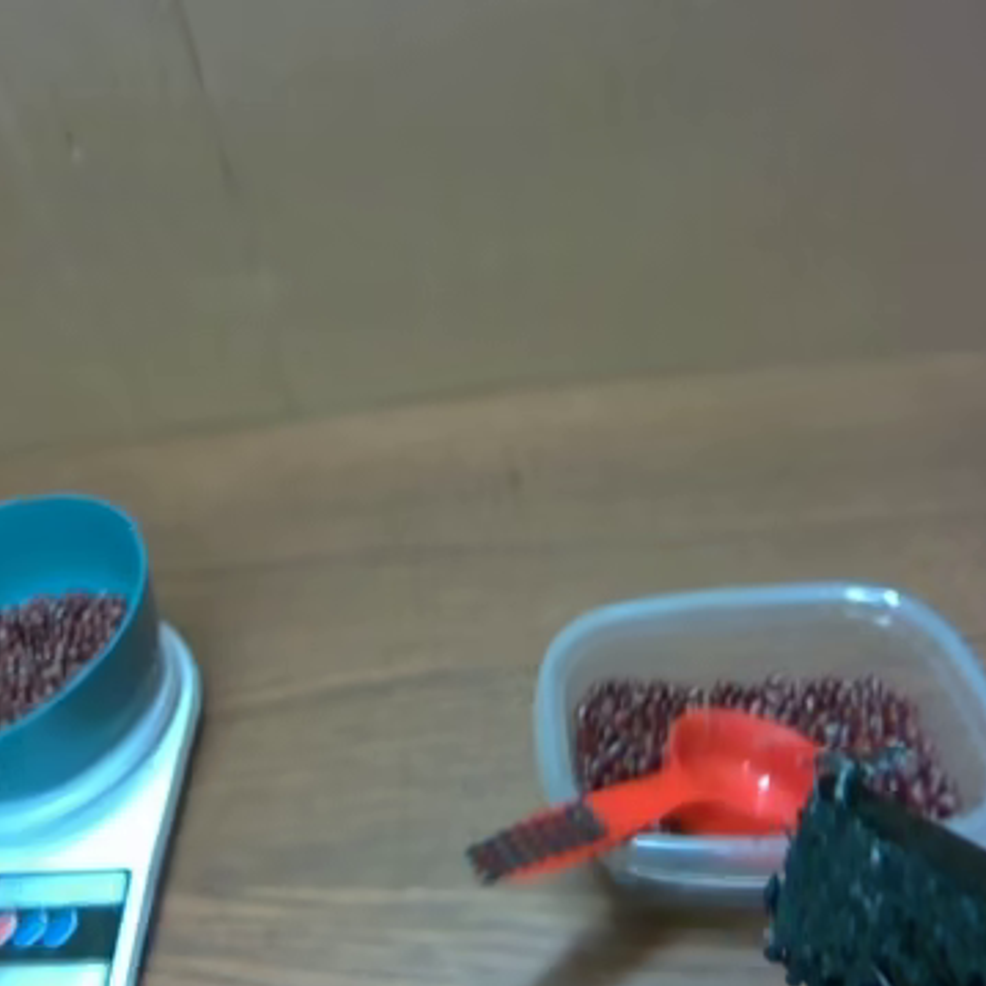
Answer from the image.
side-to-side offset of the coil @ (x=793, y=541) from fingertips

I can't see the coil here.

